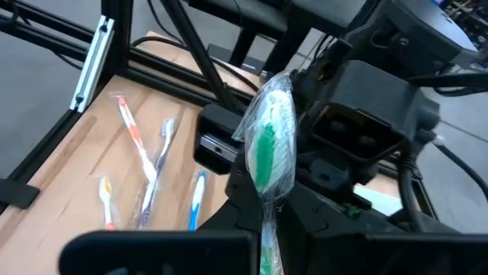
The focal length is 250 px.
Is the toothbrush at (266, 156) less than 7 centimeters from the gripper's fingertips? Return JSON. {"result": true}
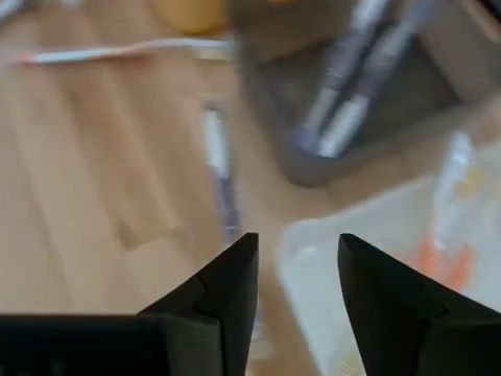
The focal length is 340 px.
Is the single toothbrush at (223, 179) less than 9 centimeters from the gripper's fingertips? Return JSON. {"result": false}
